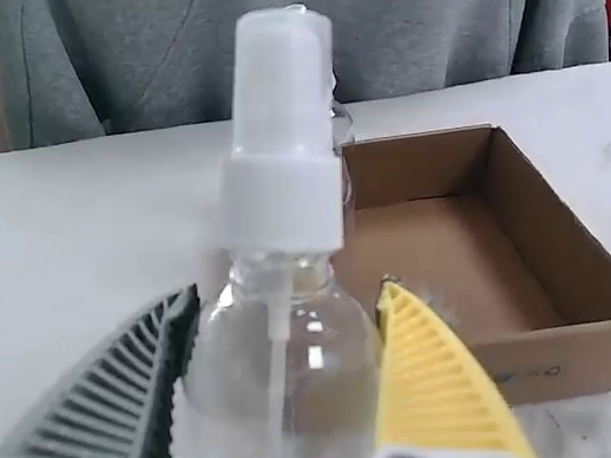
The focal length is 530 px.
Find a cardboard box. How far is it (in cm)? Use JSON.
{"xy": [458, 216], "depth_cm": 34.7}
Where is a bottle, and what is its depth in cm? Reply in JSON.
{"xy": [283, 374], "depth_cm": 12.5}
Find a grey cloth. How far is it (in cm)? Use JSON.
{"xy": [115, 8], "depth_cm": 45.9}
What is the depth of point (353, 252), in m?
0.333
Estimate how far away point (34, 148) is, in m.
0.531
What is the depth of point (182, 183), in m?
0.424
